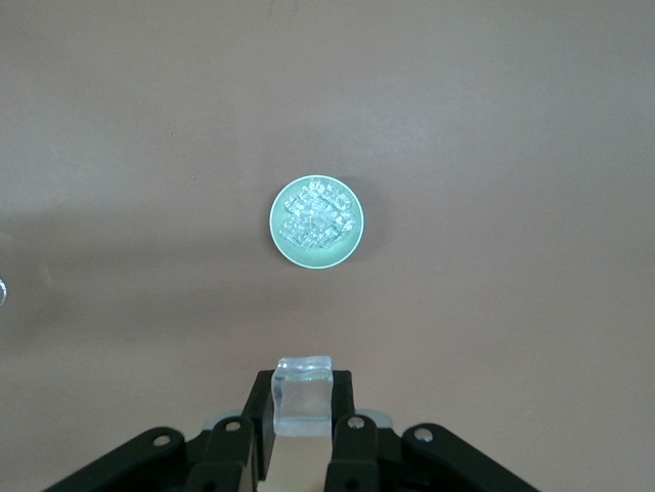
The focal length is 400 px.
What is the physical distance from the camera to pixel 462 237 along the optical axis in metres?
0.622

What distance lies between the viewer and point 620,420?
2.228 ft

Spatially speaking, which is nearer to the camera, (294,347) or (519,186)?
(519,186)

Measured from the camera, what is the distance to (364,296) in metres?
0.641

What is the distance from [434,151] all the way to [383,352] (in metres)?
0.332

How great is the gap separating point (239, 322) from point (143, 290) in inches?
6.47

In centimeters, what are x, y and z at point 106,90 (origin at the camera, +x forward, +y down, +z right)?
(58.6, -23.4, -33.3)

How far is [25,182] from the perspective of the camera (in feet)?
2.008

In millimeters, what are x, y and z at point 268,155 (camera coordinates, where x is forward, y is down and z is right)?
(602, -140, -93)

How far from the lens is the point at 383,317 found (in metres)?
0.647

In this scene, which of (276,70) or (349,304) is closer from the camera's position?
(276,70)

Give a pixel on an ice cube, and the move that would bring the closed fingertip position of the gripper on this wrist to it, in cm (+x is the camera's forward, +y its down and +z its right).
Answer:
(303, 395), offset (-2.0, -0.6, 0.1)

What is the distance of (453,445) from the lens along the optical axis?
0.104 metres

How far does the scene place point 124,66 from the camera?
0.579 meters

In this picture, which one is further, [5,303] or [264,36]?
[5,303]

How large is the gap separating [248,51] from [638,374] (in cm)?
81.7

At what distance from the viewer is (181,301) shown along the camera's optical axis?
2.116 feet

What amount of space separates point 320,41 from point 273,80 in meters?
0.088
